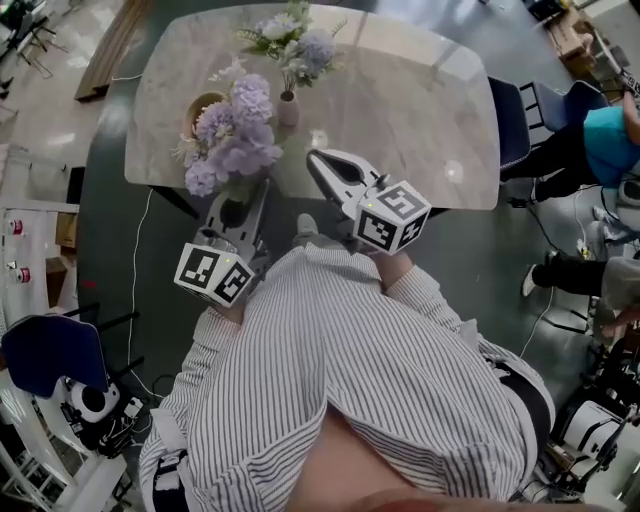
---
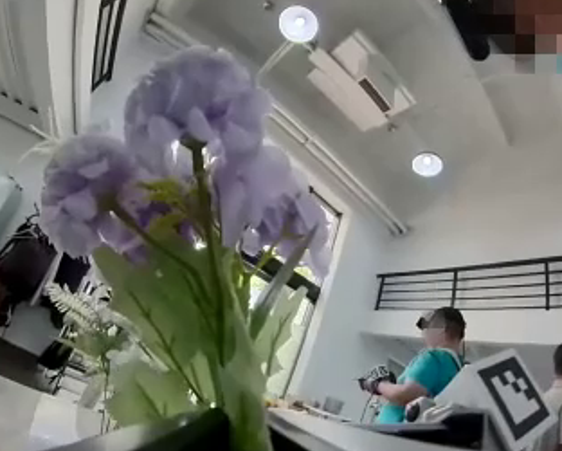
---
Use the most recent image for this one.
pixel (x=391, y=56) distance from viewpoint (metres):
4.39
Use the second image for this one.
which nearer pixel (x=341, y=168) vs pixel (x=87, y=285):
pixel (x=87, y=285)
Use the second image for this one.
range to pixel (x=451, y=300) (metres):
4.47
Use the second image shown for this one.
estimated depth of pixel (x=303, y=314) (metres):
4.89
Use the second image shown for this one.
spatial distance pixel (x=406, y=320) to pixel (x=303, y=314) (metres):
1.96
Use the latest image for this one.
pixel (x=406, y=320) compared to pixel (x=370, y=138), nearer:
pixel (x=406, y=320)
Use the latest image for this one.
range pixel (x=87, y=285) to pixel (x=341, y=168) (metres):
4.68
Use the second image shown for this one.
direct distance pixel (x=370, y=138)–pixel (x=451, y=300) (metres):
3.57
